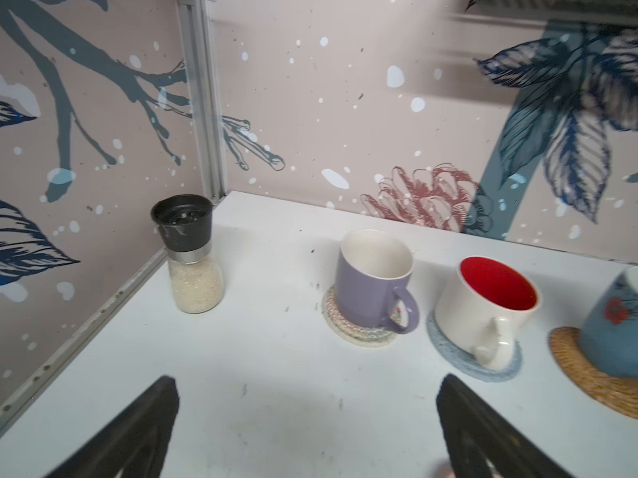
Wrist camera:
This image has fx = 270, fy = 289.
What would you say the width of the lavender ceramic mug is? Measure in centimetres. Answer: 8.1
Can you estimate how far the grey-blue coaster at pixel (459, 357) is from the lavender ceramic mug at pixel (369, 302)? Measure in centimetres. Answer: 12.7
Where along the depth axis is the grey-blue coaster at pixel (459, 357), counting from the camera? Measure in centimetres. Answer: 31.6
